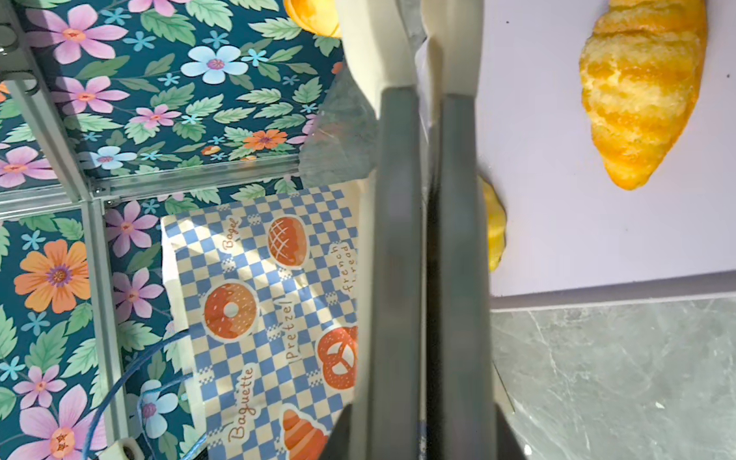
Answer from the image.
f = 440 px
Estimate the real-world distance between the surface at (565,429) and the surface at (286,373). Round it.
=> about 10 in
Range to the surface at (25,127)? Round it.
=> about 26 in
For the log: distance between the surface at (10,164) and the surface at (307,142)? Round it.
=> about 19 in
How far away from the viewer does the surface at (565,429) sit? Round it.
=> about 16 in
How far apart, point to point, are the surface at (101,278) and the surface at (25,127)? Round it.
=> about 11 in
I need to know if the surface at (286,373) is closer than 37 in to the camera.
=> yes
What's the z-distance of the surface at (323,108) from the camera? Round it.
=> about 31 in
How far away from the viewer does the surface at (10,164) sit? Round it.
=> about 29 in
